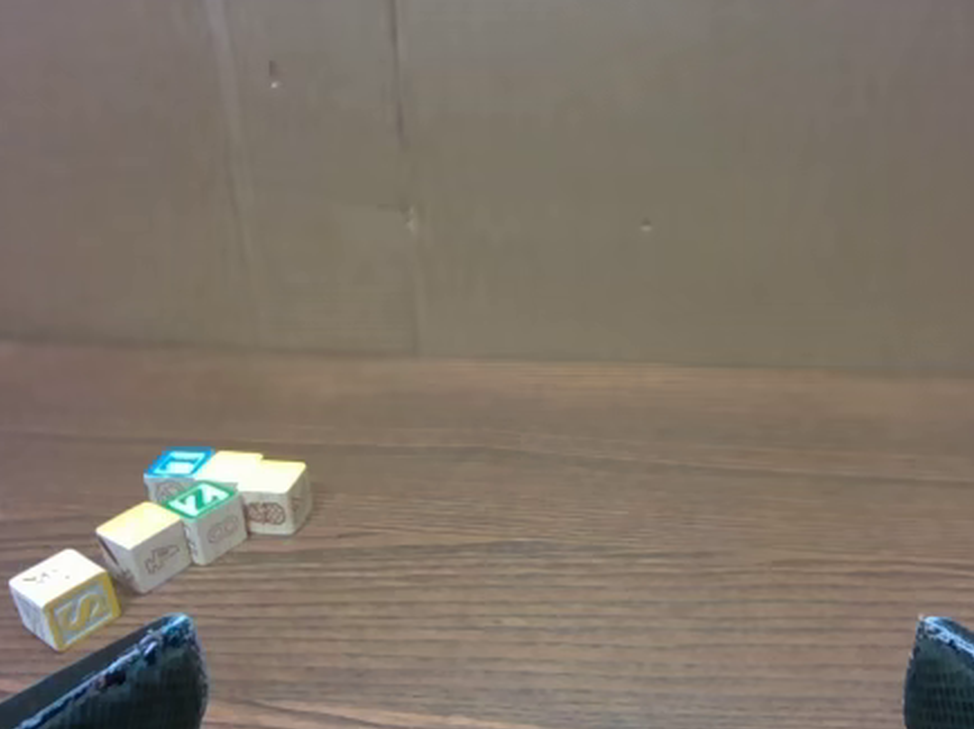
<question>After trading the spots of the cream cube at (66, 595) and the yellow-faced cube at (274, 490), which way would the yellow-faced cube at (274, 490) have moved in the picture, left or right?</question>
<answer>left</answer>
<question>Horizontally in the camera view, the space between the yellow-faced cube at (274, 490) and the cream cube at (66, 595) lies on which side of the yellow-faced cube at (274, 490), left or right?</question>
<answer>left</answer>
